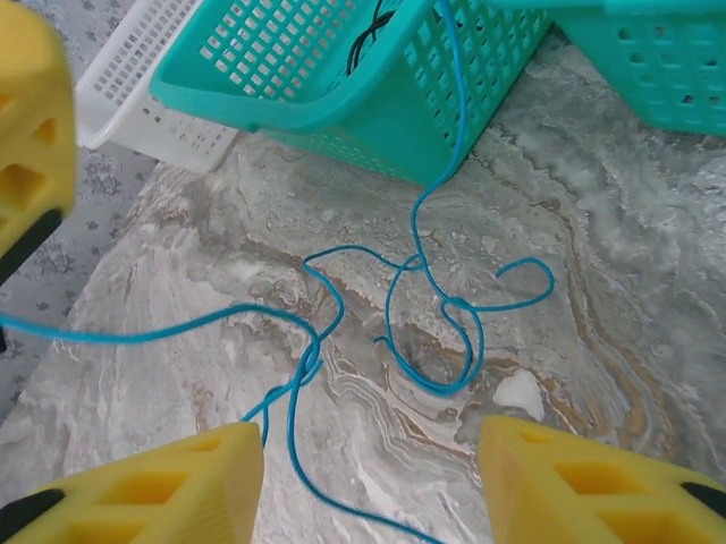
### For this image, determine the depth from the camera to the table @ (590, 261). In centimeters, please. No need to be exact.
Around 19 centimeters

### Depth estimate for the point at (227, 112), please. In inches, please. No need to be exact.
Around 8 inches

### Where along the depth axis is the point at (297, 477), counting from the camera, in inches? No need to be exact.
Around 9 inches

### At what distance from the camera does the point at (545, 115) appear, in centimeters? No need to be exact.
Around 24 centimeters

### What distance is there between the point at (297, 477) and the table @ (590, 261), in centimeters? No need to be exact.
Around 18 centimeters

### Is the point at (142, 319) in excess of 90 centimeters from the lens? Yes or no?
No

